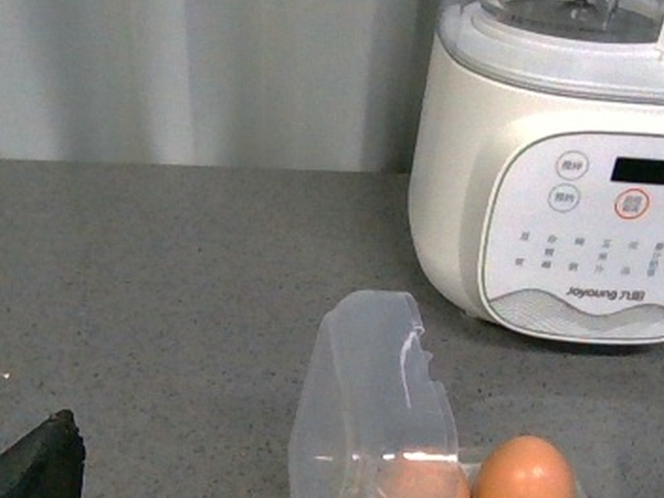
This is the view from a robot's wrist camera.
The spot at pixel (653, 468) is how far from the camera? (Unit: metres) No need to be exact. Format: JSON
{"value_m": 0.40}
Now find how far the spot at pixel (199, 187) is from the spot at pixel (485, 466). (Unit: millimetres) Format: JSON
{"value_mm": 425}
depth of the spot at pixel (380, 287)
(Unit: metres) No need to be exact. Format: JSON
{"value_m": 0.54}
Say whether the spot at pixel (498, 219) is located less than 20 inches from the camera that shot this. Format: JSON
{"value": true}
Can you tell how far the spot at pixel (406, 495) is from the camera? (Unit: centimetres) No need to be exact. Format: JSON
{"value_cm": 21}
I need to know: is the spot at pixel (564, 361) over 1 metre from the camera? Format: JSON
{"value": false}
